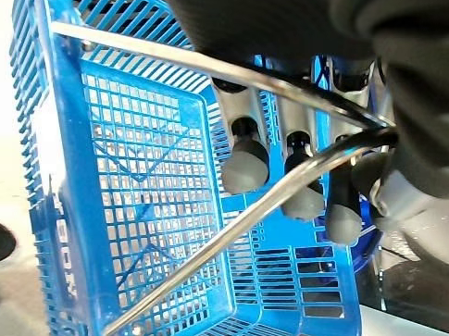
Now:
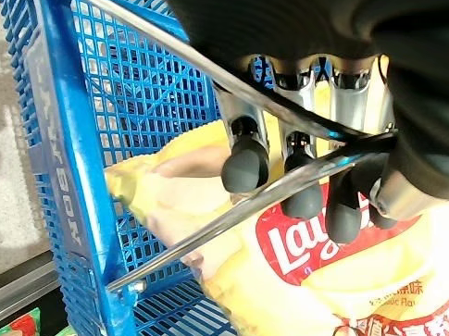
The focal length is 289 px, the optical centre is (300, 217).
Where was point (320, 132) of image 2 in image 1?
moved
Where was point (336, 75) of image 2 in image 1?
on the gripper
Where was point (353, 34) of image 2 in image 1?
on the gripper
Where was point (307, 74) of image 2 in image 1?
on the gripper
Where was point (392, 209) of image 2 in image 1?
on the gripper
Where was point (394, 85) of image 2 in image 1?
on the gripper
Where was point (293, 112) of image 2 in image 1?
moved
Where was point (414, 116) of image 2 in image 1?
on the gripper
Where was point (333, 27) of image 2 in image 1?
on the gripper
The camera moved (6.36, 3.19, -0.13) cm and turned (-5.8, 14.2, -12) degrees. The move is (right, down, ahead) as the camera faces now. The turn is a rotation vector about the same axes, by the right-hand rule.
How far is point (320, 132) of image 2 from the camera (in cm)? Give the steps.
Match in image 1: it moved, so can't triangulate
Estimated depth ≈ 9.5 cm
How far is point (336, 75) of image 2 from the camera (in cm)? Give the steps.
Match in image 1: it moves with the camera, so can't triangulate
Estimated depth ≈ 11.1 cm
